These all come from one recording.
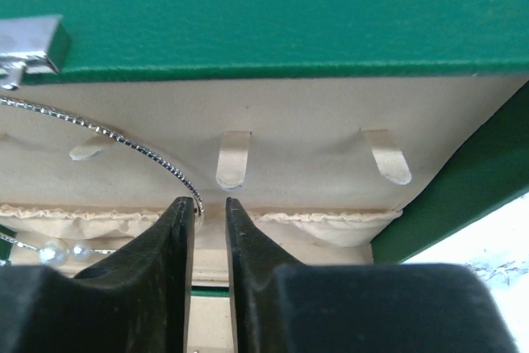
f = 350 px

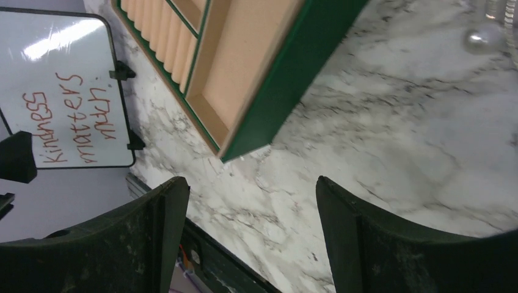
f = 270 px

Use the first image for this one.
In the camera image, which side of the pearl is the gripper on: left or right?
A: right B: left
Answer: A
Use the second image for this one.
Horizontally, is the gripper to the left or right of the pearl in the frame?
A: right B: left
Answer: B
